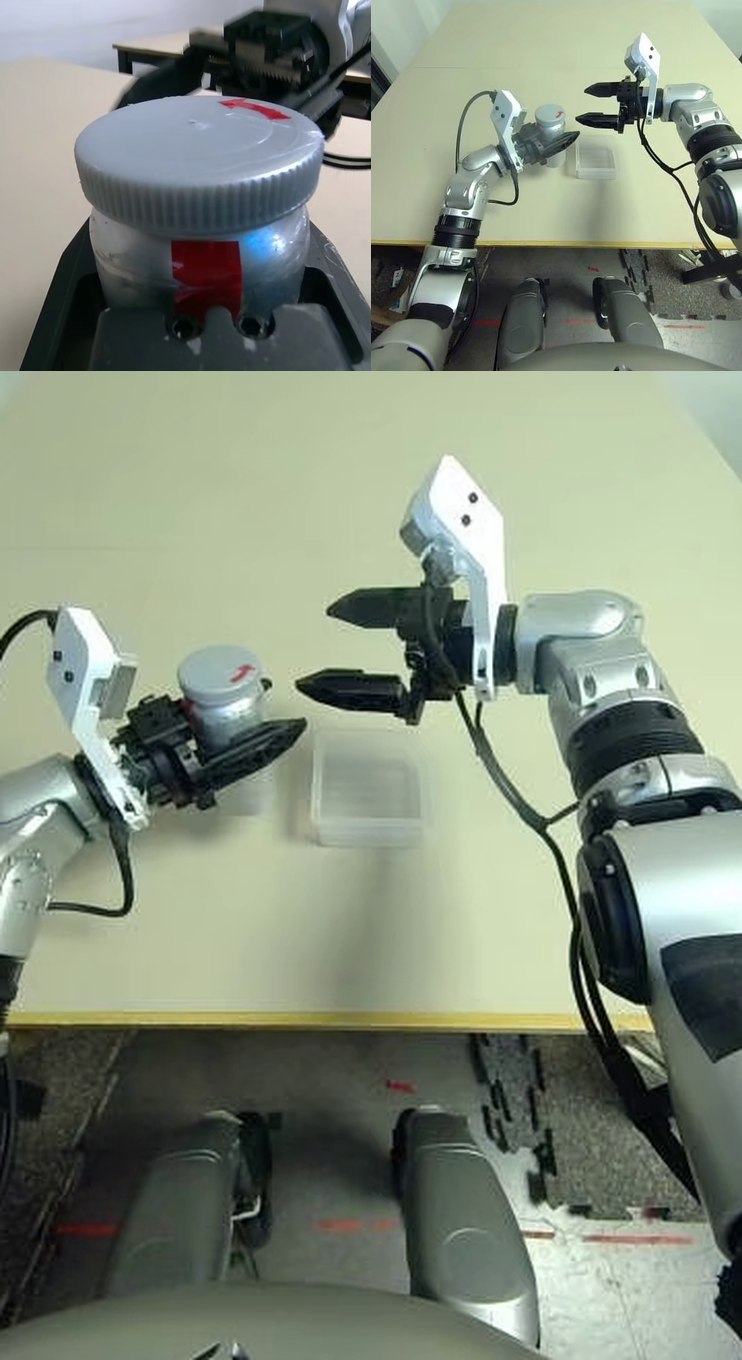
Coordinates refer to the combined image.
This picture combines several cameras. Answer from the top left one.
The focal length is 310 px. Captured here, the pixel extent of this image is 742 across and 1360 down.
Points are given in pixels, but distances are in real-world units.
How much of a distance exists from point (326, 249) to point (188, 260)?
4.3 cm

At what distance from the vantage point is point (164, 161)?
6.3 cm

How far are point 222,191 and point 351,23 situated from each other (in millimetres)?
202

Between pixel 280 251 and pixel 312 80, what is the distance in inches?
5.43

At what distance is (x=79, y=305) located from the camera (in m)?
0.07

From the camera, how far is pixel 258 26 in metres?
0.17

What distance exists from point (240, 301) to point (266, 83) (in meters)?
0.15

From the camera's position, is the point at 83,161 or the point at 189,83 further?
the point at 189,83

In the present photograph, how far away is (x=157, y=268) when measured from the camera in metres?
0.07

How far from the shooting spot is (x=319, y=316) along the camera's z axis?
0.06 metres

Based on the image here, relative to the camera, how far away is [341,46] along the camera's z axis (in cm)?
18.5

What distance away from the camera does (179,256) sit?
0.214 feet

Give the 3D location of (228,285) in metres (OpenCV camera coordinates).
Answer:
(0.009, 0.022, 0.066)

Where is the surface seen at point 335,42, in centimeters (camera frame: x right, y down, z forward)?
(8.8, -8.5, 18.5)

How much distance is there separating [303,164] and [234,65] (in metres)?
0.14

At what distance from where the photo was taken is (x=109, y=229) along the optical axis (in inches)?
2.83

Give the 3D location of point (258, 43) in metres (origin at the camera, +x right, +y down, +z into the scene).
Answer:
(0.040, -0.078, 0.169)

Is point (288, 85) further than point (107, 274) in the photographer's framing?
Yes

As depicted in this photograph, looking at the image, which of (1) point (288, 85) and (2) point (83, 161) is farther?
(1) point (288, 85)

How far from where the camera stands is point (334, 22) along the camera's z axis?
18.0 cm

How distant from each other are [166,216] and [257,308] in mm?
32
